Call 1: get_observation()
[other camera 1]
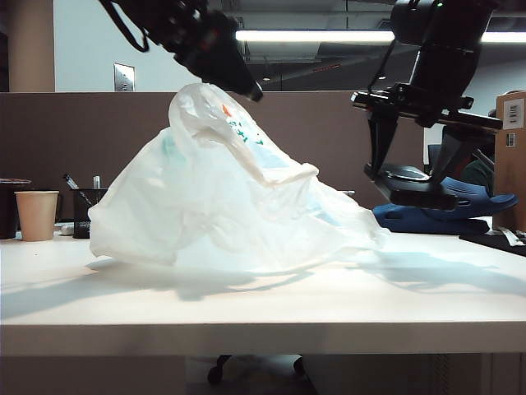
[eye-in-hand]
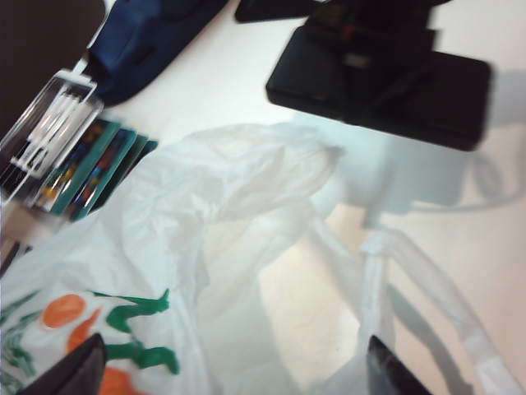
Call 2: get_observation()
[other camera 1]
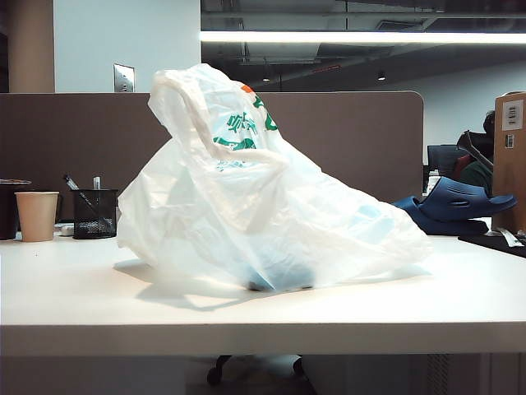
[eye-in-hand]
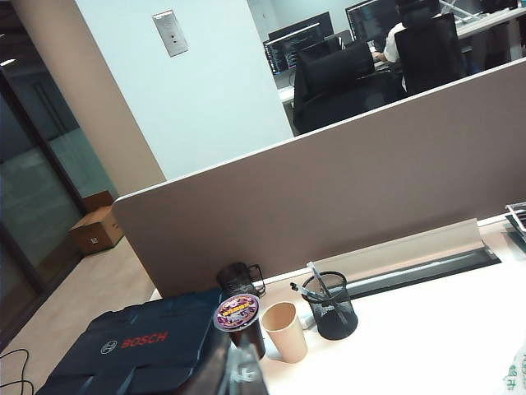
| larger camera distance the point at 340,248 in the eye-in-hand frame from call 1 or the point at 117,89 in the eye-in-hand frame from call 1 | The point at 117,89 in the eye-in-hand frame from call 1. |
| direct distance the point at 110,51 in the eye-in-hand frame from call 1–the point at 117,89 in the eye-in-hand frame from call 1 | 5.1 cm. |
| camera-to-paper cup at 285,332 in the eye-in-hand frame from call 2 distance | 66.8 cm. |
